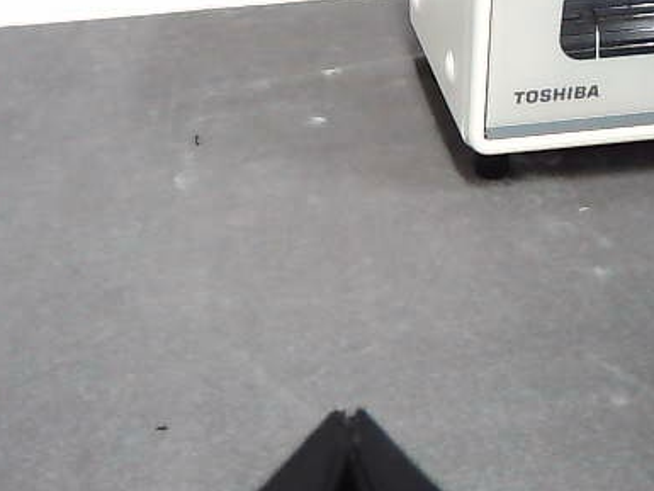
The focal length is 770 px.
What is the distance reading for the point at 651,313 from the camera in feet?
1.033

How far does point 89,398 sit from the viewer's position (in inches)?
11.68

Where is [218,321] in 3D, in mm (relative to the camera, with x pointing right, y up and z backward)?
(-47, -33, -331)

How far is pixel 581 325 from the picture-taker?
312mm

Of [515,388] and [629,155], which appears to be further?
[629,155]

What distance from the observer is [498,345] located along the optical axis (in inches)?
12.03

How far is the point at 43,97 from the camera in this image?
0.556 m

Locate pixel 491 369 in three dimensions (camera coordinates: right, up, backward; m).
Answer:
(0.064, -0.048, -0.295)

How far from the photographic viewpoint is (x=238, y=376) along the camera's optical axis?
0.301 m

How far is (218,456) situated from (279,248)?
0.131 metres

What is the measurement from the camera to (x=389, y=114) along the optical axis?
497 mm

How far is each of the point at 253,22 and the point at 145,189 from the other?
0.284 metres

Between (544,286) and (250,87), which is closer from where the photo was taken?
(544,286)

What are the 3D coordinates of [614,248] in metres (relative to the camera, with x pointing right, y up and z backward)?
(0.133, -0.002, -0.356)

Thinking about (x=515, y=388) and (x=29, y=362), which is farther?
(x=29, y=362)

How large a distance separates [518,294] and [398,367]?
0.070 metres

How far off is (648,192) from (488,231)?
90mm

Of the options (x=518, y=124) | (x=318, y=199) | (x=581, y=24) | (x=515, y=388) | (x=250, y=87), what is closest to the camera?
(x=515, y=388)

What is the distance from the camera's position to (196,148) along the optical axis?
0.474m

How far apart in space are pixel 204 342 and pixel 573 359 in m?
0.149

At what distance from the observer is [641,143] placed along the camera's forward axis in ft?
1.442

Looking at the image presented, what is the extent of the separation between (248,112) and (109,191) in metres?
0.119

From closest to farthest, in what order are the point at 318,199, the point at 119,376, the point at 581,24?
the point at 119,376, the point at 581,24, the point at 318,199
